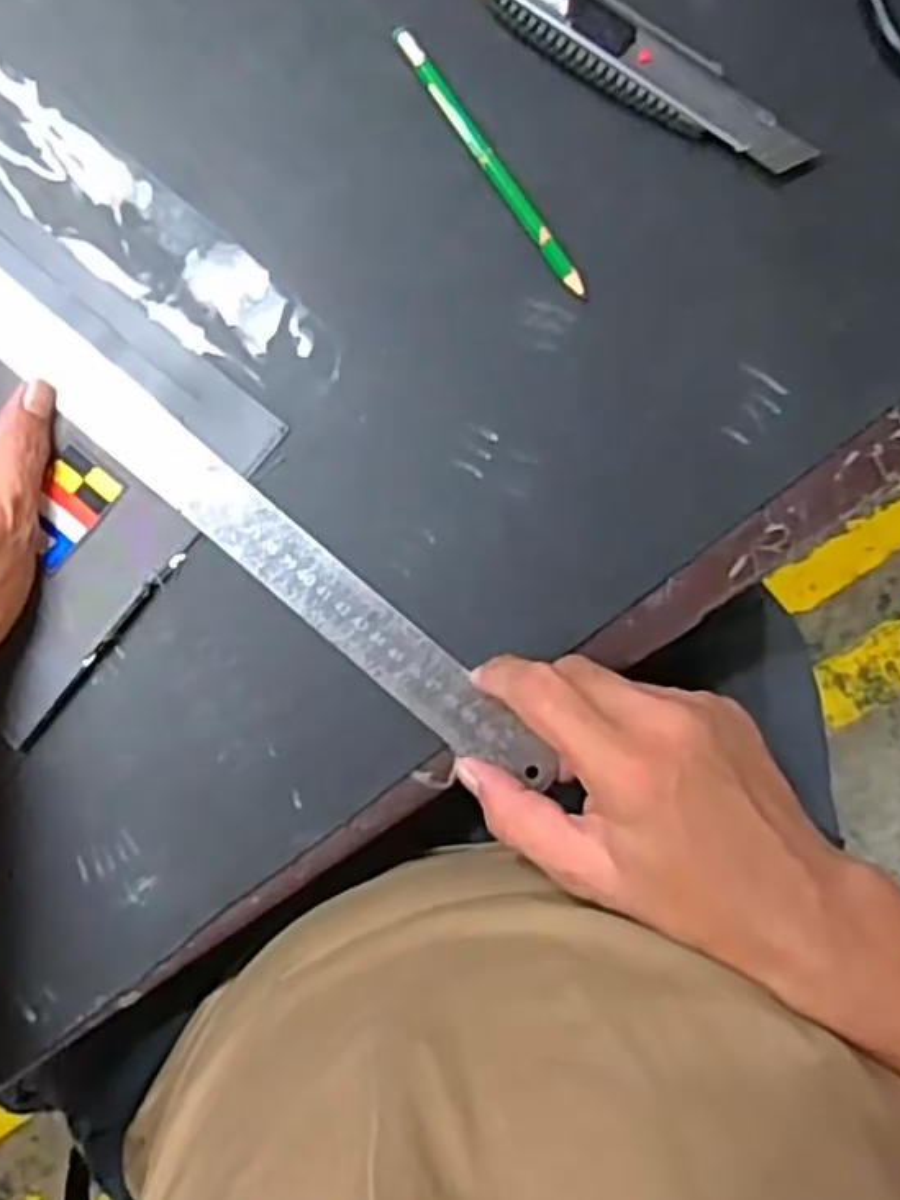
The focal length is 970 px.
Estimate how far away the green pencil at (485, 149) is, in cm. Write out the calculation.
Edges: (396, 29), (585, 299)
True size parallel to the image plane ≈ 14.0 cm
Apparent size = sqrt((585 - 396)^2 + (299 - 29)^2) = 330 px
Depth = focal length * true size / apparent size = 970 * 14.0 / 330 = 41.2 cm
